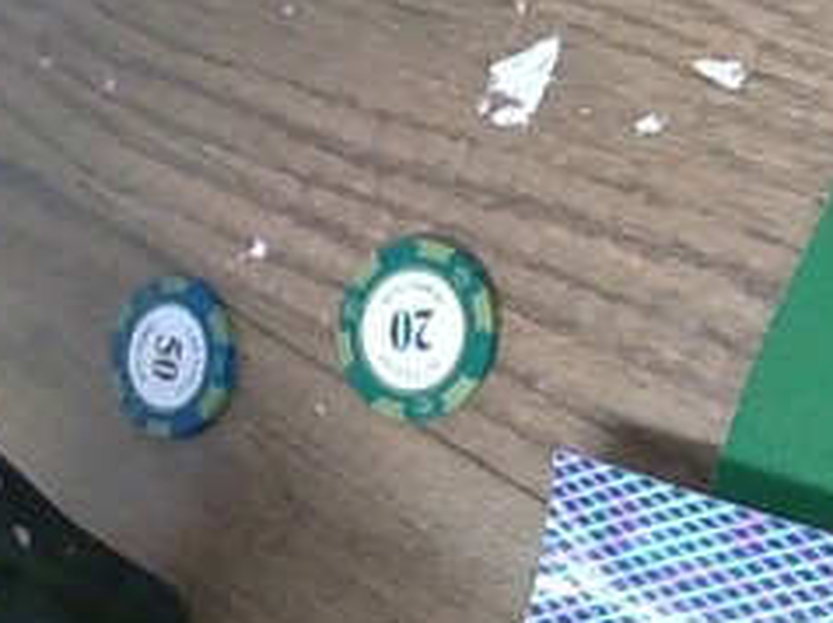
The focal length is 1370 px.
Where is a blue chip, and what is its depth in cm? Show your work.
Location: (169, 337)
Edges: (175, 278), (175, 435)
Size in the image = 435 - 278 = 157 px
Actual size ≈ 3.9 cm
Depth = focal length * actual size / size in the image = 1370 * 3.9 / 157 = 34.0 cm
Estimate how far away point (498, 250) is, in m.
0.291
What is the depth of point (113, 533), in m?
0.356
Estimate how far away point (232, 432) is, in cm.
33.3
